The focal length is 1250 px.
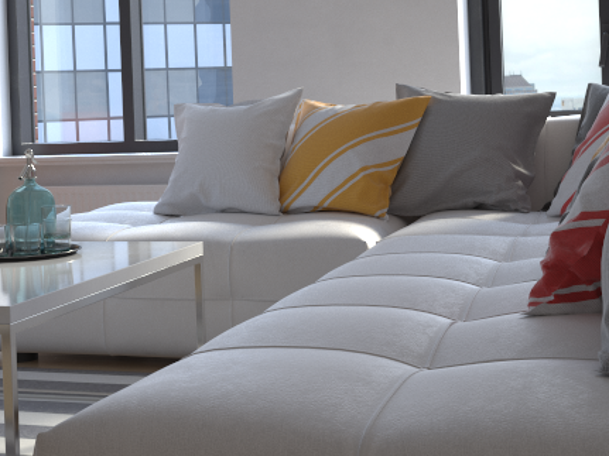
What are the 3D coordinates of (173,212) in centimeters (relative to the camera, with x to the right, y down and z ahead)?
(-47, -5, 444)

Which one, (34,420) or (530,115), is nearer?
(34,420)

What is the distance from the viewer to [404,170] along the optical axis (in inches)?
167

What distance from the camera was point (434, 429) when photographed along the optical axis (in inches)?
58.3

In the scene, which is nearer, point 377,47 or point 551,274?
point 551,274

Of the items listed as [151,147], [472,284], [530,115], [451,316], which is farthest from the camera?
[151,147]

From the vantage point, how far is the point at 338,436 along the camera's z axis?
1.49 metres

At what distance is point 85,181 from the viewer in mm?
5963

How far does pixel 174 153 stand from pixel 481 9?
1537mm

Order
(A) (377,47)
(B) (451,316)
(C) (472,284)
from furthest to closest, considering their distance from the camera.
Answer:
(A) (377,47) > (C) (472,284) > (B) (451,316)

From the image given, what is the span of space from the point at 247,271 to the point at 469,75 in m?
2.27

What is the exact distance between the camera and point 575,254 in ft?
6.95

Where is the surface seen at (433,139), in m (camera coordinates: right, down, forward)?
(0.42, -0.30, 4.23)

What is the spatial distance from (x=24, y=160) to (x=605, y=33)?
2.71 metres

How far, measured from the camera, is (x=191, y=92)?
241 inches

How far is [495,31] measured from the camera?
5.68 m

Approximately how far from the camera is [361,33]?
5407 millimetres

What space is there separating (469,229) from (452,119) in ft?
2.31

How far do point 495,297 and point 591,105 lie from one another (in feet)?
6.49

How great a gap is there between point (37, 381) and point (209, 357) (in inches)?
76.4

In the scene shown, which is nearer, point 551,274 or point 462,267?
point 551,274

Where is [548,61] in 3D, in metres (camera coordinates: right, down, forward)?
(1.08, -0.75, 5.69)

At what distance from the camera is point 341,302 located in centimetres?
238
